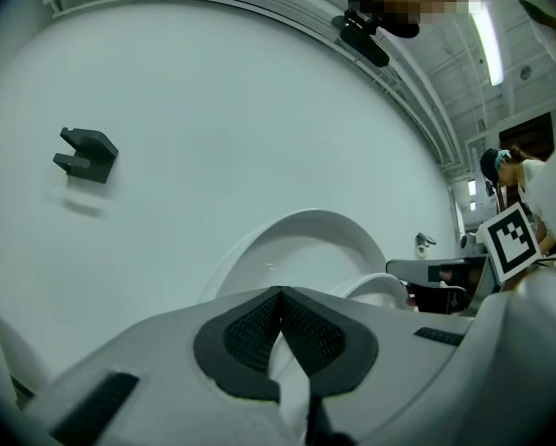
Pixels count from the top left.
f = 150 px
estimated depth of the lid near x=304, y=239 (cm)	20.5
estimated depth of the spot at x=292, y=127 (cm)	46.5
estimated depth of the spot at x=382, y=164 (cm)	71.7
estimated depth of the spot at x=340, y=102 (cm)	65.6
